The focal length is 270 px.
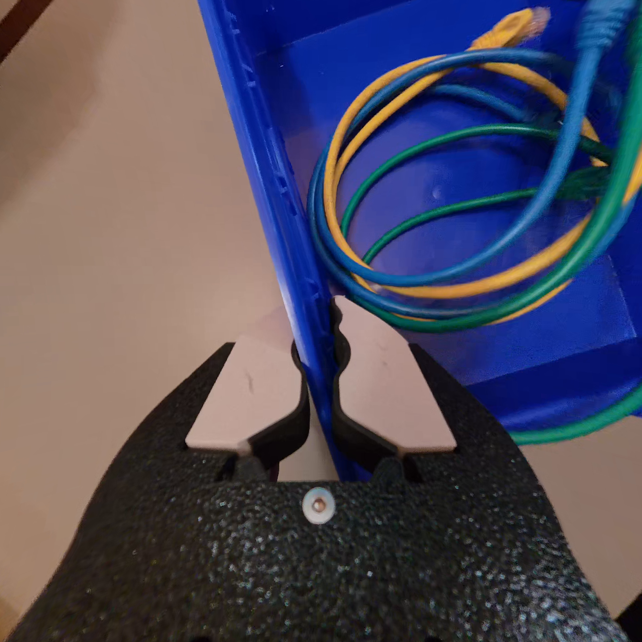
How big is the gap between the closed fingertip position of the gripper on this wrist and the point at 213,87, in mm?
180

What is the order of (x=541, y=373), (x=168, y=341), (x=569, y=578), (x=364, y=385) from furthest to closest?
(x=168, y=341) > (x=541, y=373) > (x=364, y=385) > (x=569, y=578)

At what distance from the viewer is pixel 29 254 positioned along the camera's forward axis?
197 mm

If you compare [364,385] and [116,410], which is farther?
[116,410]

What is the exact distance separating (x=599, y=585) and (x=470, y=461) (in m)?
0.243

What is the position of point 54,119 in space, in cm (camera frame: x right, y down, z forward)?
(-19.4, -14.7, 19.6)

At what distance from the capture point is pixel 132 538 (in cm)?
4.5

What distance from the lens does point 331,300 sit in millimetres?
119

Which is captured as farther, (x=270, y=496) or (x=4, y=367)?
(x=4, y=367)

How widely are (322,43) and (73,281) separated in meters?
0.241

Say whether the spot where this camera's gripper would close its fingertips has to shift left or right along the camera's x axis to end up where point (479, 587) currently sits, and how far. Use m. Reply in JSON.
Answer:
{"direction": "right", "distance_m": 0.024}

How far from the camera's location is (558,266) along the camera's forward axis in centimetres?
11.5

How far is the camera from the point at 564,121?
0.104 m

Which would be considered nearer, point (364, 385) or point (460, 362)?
point (364, 385)

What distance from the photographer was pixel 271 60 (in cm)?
18.6

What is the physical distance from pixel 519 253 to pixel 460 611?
196 millimetres

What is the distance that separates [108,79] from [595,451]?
16.86 inches

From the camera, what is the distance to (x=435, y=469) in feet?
0.191

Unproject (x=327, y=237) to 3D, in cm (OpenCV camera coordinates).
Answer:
(0.4, -5.0, 16.0)

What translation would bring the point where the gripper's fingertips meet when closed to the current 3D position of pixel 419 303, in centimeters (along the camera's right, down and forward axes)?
(6.6, -0.1, 3.6)

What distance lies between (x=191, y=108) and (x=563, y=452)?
35.2cm

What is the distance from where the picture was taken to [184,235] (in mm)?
193

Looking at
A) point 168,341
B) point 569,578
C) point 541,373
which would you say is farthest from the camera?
point 168,341

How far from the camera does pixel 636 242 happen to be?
0.155 meters

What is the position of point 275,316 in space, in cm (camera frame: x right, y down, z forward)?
(-1.8, -0.2, 10.8)

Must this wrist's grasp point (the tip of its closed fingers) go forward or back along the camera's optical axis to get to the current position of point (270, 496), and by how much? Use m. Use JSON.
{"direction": "back", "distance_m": 0.093}

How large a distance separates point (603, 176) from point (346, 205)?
0.444 ft
